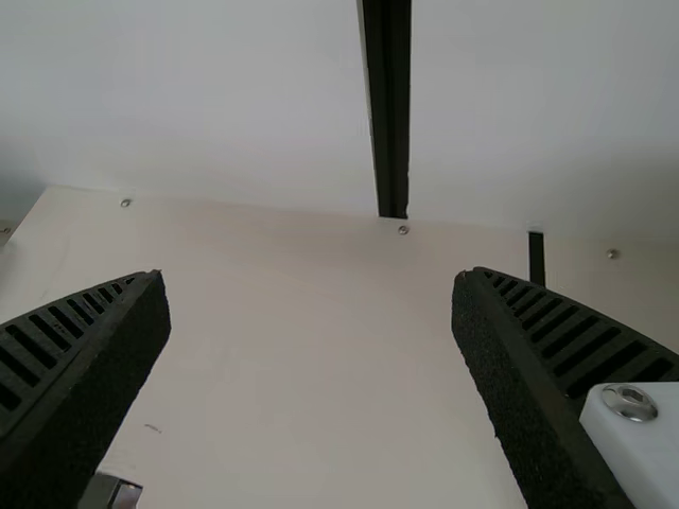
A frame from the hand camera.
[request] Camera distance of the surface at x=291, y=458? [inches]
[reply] about 16.9 inches
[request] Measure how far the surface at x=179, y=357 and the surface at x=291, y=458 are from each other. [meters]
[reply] about 0.183 meters
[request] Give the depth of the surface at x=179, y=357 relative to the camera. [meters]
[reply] about 0.504 meters
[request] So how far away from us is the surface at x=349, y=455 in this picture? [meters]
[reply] about 0.424 meters
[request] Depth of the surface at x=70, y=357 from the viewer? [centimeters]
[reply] about 7.5 centimeters
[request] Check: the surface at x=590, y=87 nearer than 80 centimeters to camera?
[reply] yes
